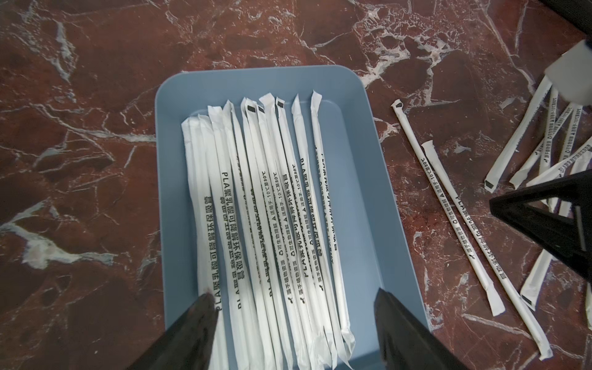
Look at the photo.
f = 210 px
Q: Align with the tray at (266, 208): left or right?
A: From what I can see, left.
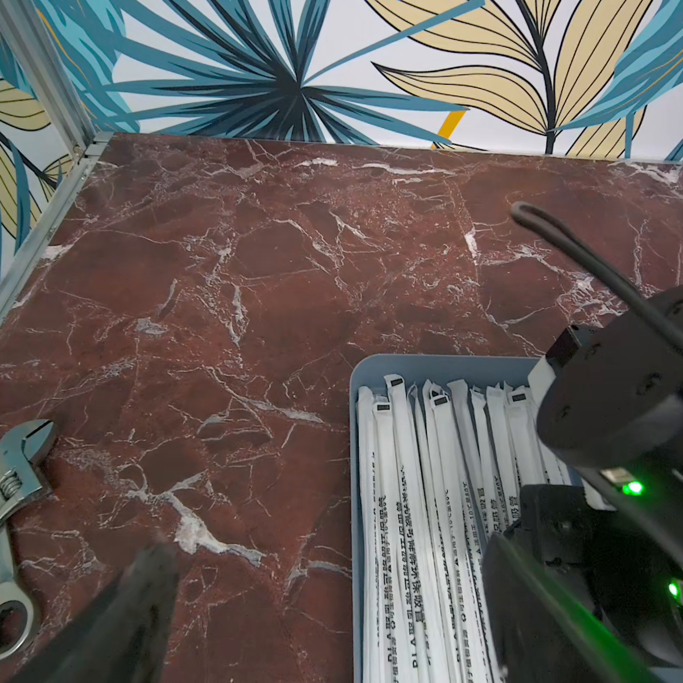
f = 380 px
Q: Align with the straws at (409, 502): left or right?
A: From what I can see, right.
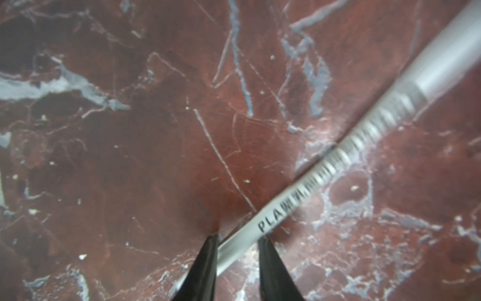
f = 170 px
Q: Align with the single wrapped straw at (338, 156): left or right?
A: From what I can see, right.
